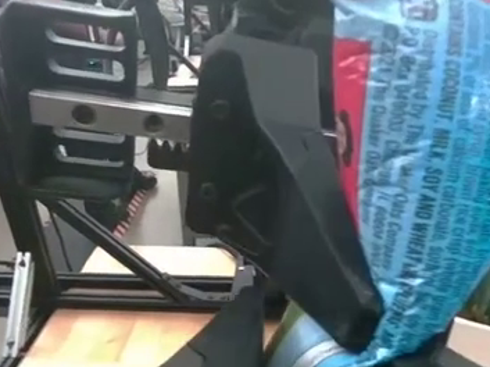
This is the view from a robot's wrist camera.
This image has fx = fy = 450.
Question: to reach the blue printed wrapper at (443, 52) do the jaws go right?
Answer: yes

